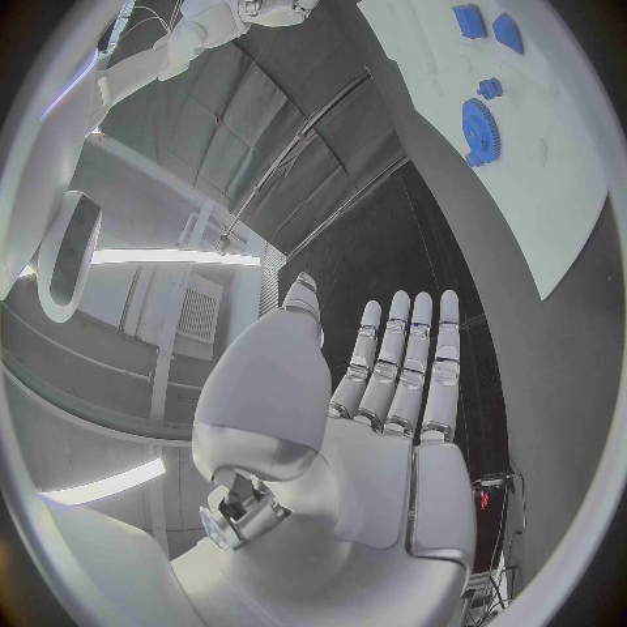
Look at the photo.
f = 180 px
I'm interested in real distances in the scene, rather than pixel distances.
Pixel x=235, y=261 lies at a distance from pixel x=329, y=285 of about 0.93 meters.
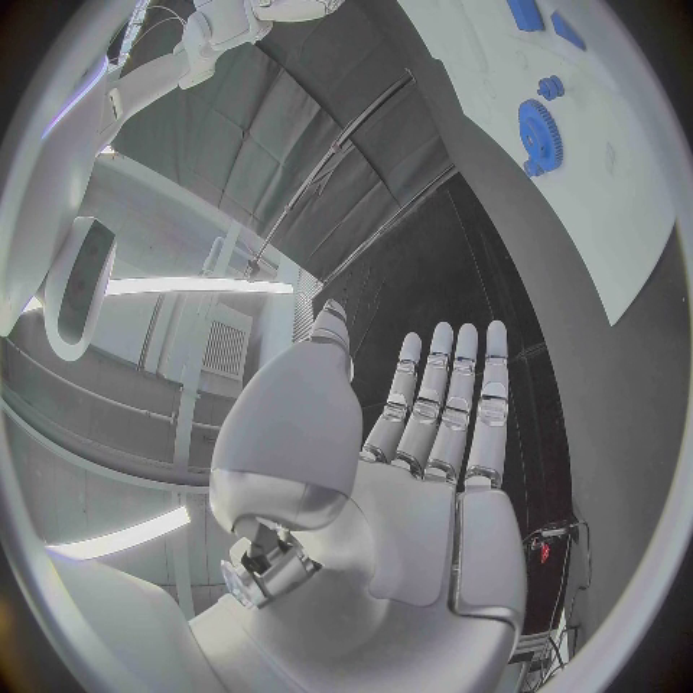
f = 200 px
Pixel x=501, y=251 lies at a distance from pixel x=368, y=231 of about 0.81 meters.
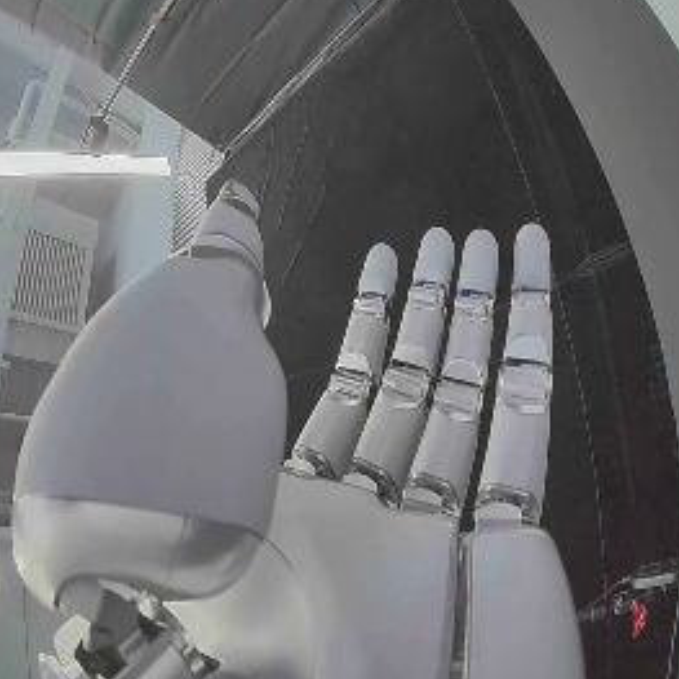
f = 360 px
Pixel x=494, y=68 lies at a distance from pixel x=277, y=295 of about 0.74 meters.
